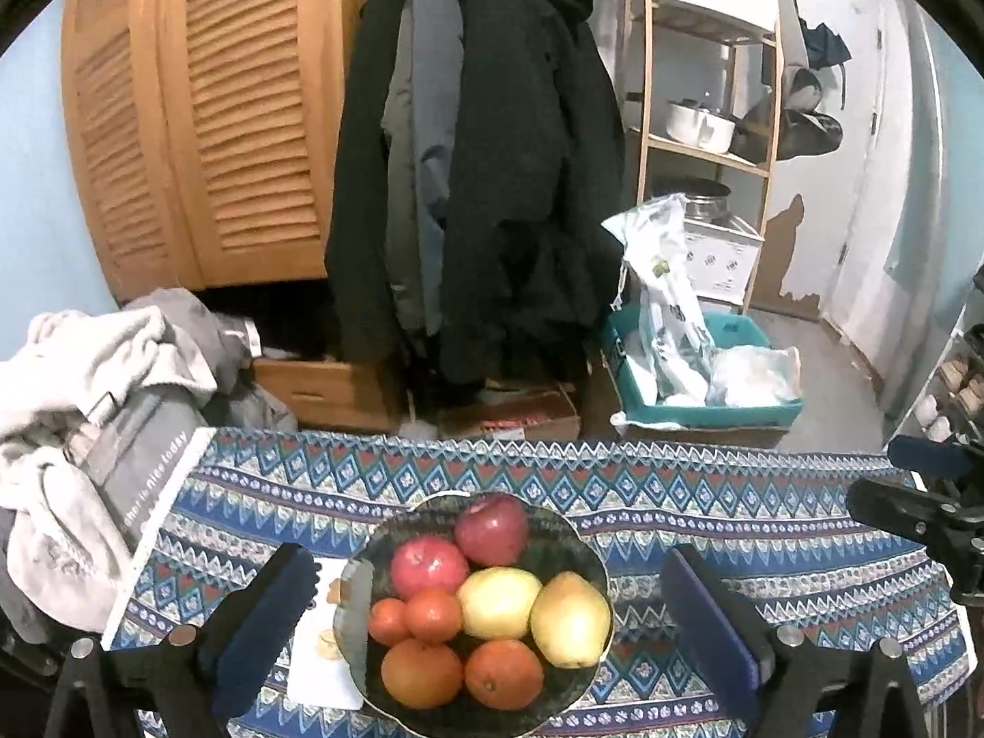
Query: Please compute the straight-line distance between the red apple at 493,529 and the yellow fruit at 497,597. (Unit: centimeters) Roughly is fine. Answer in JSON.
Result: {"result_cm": 6}
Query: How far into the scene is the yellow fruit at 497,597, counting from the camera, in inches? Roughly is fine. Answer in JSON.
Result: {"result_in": 13}
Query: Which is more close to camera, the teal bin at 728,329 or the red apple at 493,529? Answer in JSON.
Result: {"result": "red apple"}
